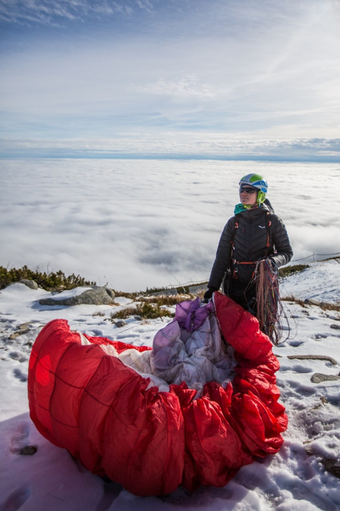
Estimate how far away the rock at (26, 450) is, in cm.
265.2
